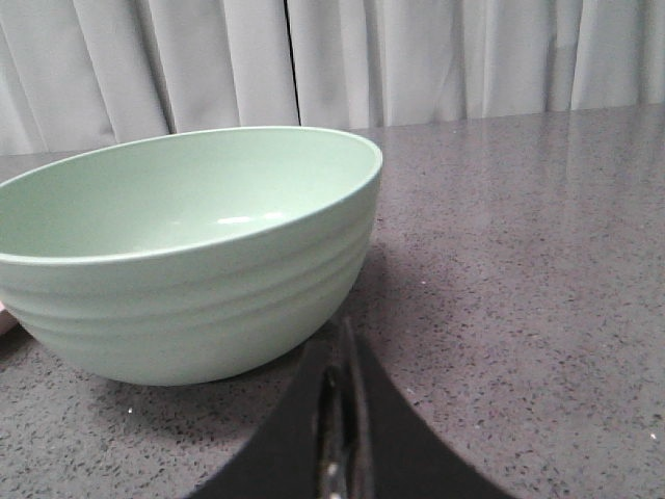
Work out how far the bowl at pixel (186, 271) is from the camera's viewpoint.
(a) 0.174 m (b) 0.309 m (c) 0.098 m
(a)
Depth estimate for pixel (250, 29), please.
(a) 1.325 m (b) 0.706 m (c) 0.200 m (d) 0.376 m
(b)
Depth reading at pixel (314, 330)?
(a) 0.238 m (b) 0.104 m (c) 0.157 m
(a)
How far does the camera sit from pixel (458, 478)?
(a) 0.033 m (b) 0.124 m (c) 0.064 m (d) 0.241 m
(c)
